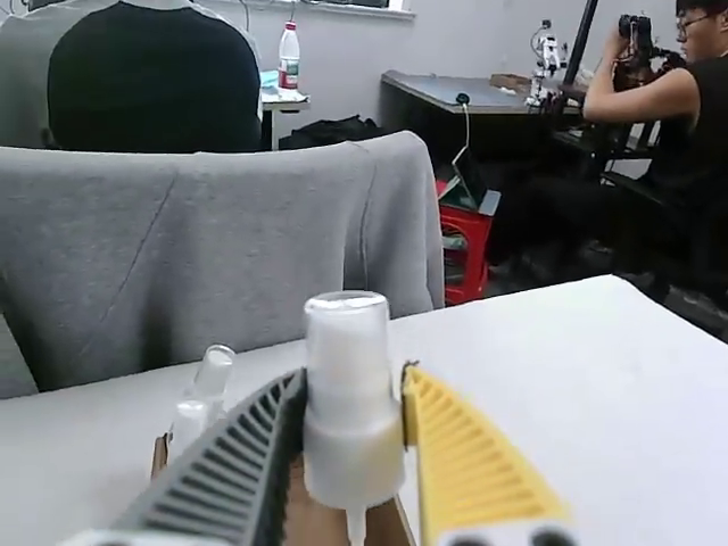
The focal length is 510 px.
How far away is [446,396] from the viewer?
11.3 centimetres

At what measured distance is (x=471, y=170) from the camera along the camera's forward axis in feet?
6.217

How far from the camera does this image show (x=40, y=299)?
48.7 cm

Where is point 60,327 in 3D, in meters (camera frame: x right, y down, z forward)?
(-0.300, 0.053, 0.507)

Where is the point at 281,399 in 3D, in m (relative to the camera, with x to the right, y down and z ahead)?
(-0.019, 0.028, 0.114)

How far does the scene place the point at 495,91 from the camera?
2.189m

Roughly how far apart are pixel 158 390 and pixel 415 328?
0.934ft

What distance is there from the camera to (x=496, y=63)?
254.8 cm

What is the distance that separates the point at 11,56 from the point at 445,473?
90.6 centimetres

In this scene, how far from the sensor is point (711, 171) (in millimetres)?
1417

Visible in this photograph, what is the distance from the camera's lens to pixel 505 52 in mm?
2544

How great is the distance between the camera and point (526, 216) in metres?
1.864

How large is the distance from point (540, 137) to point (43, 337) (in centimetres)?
197.4

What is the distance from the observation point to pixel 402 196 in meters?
0.602

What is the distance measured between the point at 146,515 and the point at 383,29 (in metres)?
2.447

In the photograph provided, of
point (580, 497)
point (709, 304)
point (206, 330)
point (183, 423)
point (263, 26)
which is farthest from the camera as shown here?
point (263, 26)

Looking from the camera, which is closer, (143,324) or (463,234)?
(143,324)

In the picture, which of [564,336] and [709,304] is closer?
[564,336]

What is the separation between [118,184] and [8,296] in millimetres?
153

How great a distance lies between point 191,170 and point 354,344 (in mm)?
400

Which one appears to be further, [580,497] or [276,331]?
[276,331]

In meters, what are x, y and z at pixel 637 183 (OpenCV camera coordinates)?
(0.848, -0.279, 1.612)

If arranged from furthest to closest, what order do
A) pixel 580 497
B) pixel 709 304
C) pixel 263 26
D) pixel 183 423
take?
pixel 263 26 > pixel 709 304 > pixel 580 497 > pixel 183 423
